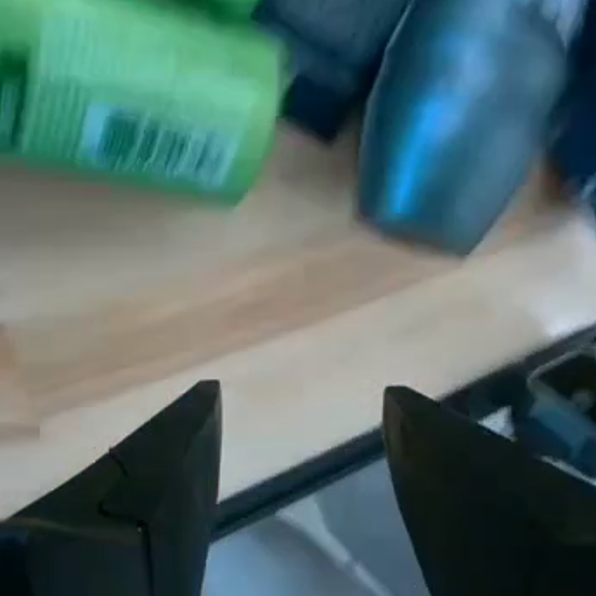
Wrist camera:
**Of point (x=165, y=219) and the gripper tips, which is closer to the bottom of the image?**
The gripper tips.

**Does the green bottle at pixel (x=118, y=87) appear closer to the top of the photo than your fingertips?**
Yes.

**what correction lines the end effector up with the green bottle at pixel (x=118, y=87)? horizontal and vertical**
3.4 cm to the left / 5.8 cm up.

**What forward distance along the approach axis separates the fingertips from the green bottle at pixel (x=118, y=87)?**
1.0 cm.

